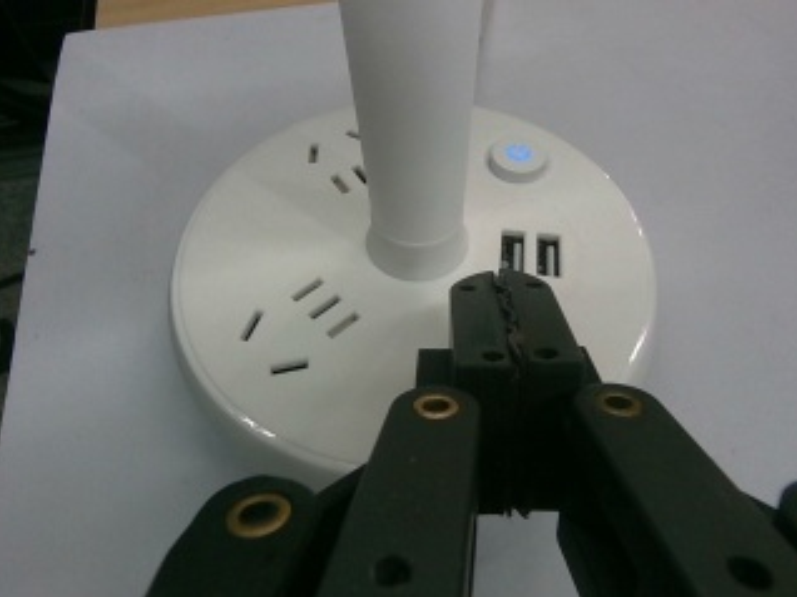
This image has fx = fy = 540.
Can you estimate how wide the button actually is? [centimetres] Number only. 1.5
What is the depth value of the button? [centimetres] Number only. 14.2
